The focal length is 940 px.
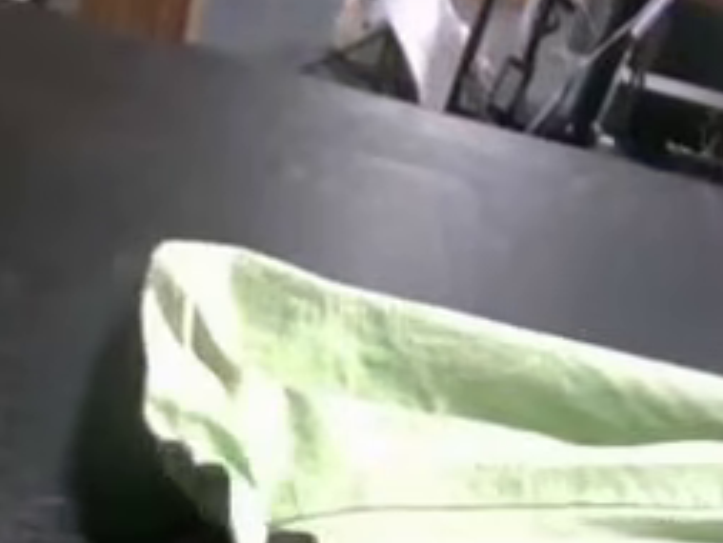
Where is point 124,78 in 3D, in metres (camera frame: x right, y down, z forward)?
(-0.129, -0.104, 0.501)

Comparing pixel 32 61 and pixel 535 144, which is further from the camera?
pixel 535 144

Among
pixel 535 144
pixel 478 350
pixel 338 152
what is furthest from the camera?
pixel 535 144

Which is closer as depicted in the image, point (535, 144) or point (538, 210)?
point (538, 210)

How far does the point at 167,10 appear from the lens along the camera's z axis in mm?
1042

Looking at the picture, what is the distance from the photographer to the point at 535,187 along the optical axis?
54.5 cm

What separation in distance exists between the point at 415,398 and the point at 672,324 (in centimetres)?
18.5

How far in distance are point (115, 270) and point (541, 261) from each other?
21.1 centimetres

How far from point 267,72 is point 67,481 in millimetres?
401

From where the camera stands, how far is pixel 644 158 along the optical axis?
3.985 metres

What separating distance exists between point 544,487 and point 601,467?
18 millimetres

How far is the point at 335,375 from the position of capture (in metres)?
0.292

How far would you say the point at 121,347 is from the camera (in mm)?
283

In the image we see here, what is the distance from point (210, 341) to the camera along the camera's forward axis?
0.279m

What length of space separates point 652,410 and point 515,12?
12.729 ft

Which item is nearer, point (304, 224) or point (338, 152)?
point (304, 224)

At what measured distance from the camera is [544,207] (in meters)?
0.521

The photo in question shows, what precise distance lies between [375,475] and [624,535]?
7.2 cm

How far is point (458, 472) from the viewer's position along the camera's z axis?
27.8cm

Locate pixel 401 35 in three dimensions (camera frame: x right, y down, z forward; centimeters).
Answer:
(11.7, -76.8, 318.6)

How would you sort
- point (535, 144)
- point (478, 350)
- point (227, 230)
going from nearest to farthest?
point (478, 350) < point (227, 230) < point (535, 144)

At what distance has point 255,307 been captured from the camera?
0.965ft

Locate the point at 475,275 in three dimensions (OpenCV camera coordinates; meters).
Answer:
(0.047, 0.002, 0.417)
